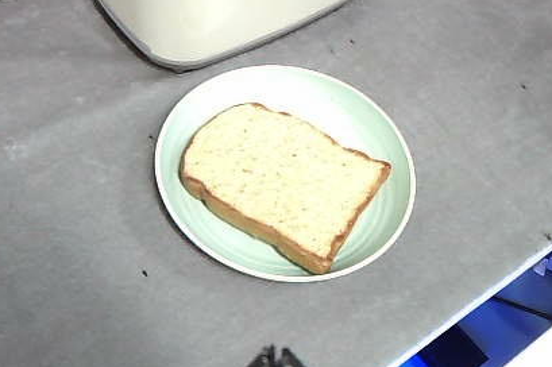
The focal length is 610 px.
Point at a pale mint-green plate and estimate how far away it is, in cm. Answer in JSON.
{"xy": [309, 95], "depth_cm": 51.9}
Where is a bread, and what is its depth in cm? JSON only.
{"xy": [273, 176], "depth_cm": 46.5}
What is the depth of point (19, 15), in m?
0.54
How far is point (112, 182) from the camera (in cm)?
47.1
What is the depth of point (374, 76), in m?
0.55
